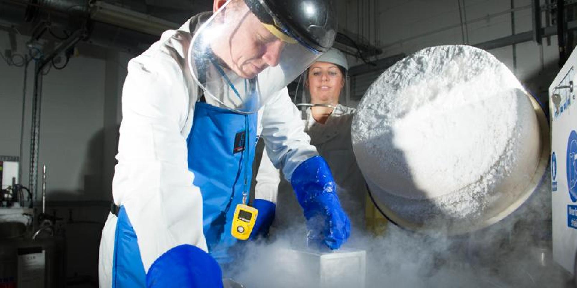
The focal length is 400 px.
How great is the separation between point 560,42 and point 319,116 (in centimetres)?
171

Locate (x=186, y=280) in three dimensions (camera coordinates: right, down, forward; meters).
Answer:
(-0.19, 0.25, 0.74)

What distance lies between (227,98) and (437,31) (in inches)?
133

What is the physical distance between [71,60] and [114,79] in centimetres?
50

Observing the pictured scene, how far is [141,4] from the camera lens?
346 centimetres

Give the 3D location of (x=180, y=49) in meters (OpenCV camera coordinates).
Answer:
(-0.30, -0.26, 1.08)

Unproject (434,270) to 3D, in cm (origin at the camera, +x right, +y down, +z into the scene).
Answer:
(46, 40, 125)

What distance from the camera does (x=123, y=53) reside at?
4.51 metres

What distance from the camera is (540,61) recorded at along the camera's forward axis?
3150 mm

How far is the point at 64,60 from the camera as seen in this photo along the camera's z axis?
441cm

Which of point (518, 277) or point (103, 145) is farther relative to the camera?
point (103, 145)

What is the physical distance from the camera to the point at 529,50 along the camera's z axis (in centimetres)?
322

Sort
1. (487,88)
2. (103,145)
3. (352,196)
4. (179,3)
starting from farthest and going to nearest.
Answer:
(103,145), (179,3), (352,196), (487,88)

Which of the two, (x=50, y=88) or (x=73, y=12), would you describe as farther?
(x=50, y=88)

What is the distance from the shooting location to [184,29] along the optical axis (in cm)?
115

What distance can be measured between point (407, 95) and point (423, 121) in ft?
0.33

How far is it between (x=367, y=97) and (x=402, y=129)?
0.66 feet

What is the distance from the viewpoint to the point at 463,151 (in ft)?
3.60

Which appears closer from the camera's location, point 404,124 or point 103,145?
point 404,124

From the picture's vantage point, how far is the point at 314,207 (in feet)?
4.29

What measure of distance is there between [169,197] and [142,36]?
311 centimetres

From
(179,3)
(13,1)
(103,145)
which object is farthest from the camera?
(103,145)

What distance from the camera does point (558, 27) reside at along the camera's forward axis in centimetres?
264
